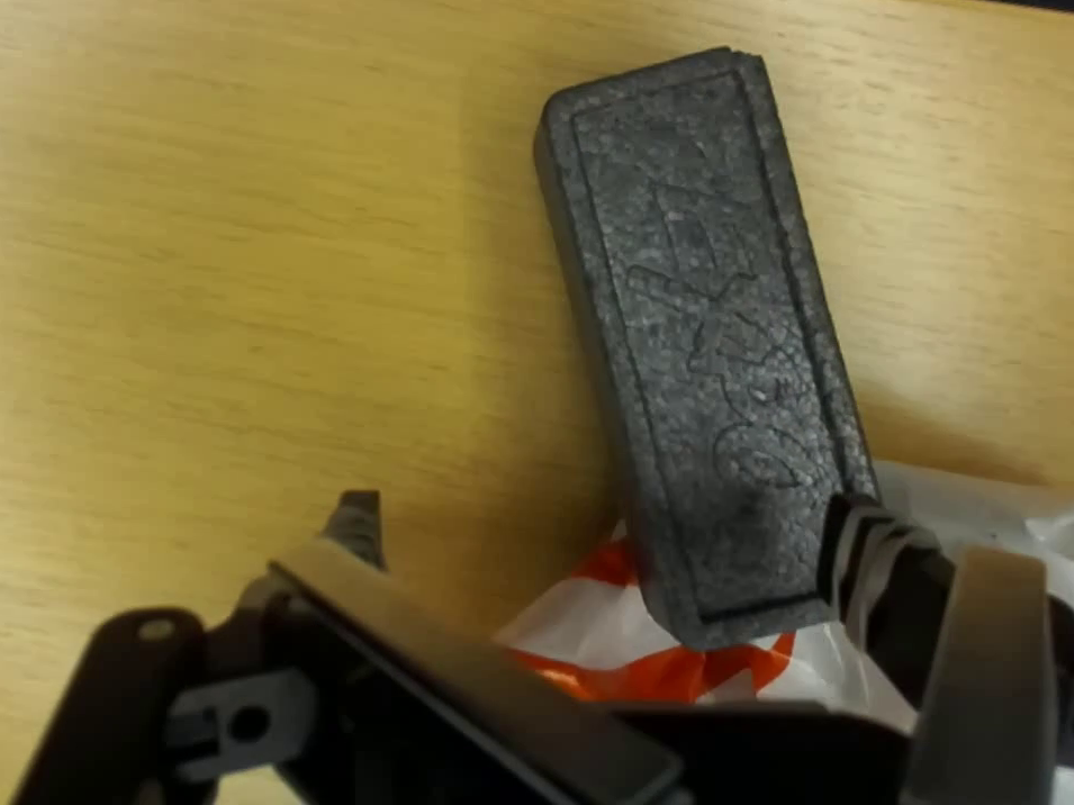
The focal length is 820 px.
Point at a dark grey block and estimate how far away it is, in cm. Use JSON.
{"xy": [705, 323], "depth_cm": 17.1}
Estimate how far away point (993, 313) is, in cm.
22.2
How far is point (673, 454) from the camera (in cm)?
17.1
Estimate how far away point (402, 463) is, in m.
0.232
